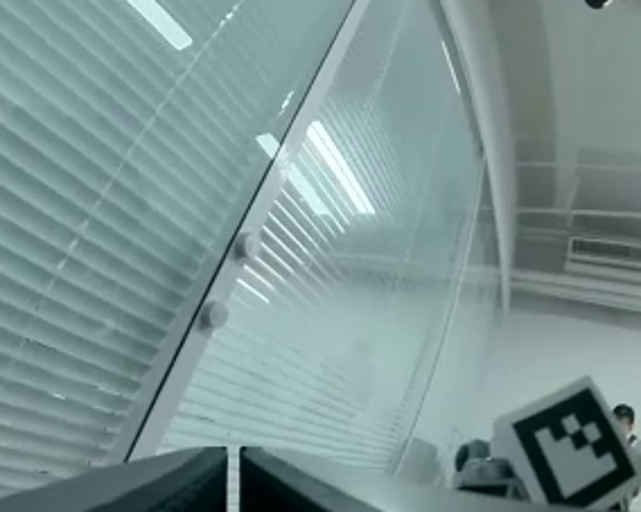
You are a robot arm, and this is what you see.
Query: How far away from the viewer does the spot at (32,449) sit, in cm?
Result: about 22.6 cm
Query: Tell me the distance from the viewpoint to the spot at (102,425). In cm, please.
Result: about 29.4 cm
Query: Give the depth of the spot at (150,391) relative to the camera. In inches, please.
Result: about 13.5 in
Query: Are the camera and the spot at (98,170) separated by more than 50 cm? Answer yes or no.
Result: no
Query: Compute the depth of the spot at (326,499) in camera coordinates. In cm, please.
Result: about 6.7 cm
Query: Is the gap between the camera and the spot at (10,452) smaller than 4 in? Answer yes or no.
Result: no
